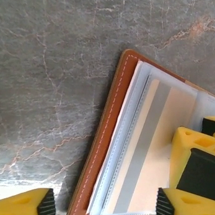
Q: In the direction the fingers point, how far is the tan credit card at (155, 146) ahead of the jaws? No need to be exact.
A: 6 centimeters
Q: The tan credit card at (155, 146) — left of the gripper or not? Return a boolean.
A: false
